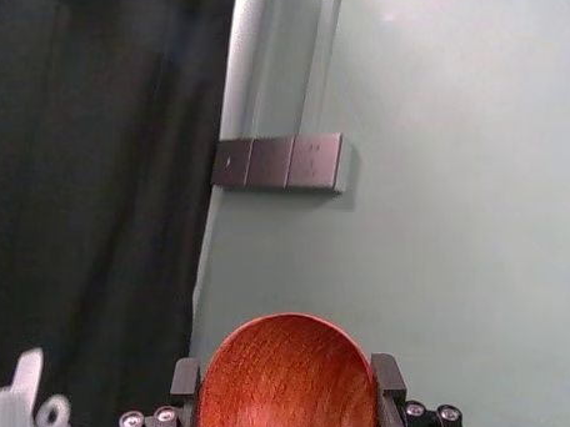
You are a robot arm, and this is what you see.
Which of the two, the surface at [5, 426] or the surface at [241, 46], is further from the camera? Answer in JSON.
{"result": "surface at [241, 46]"}
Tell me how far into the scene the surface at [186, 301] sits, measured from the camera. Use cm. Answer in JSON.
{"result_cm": 88.2}
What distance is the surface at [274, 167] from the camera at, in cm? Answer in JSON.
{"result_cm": 80.4}
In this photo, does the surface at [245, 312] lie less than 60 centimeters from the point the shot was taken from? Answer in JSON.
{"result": false}
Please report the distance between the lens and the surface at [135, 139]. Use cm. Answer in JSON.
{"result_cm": 84.2}
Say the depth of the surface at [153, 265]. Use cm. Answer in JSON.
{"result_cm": 85.8}
